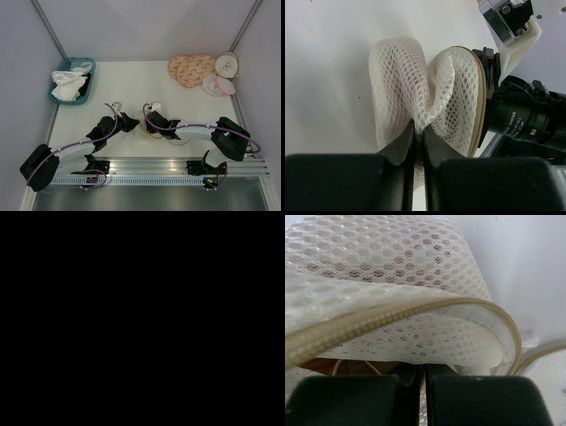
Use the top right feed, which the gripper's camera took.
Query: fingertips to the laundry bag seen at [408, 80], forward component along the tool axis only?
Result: ~2 cm
